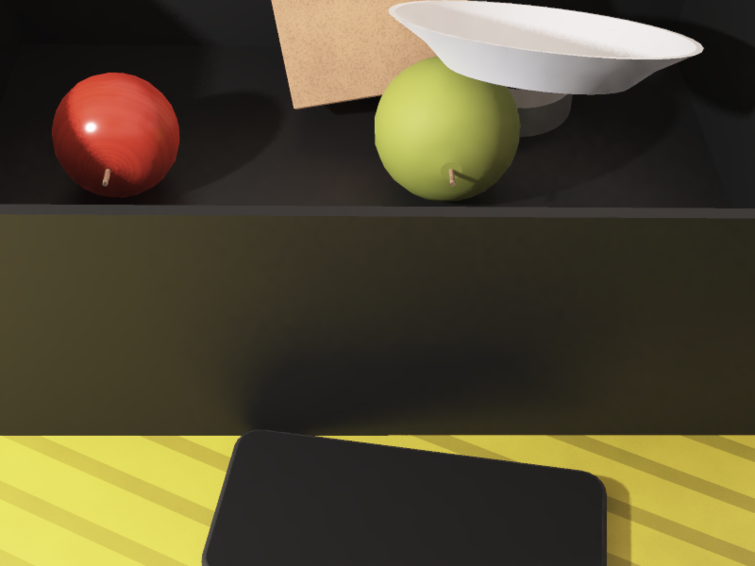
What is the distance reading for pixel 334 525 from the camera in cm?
44.6

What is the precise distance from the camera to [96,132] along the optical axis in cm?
55.0

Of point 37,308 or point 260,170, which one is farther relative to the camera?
point 260,170

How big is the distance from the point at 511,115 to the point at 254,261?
194mm

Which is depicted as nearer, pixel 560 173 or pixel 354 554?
pixel 354 554

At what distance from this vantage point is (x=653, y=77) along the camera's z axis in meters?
0.685

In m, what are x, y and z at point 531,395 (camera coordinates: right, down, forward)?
(0.062, 0.046, 0.474)

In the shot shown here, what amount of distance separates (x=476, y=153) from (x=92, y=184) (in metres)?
0.186

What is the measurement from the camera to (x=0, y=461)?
0.475 meters

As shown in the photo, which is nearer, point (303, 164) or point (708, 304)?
point (708, 304)

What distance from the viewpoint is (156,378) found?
1.516 ft

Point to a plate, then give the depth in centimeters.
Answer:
(543, 37), 58.5 centimeters

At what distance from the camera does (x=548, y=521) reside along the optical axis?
0.450 metres

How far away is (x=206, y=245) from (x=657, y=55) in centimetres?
24.9

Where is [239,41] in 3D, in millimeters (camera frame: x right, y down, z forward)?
(-82, -144, 696)

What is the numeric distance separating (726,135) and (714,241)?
0.209 m

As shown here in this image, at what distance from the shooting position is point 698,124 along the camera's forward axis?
0.652m

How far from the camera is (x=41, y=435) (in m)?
0.485
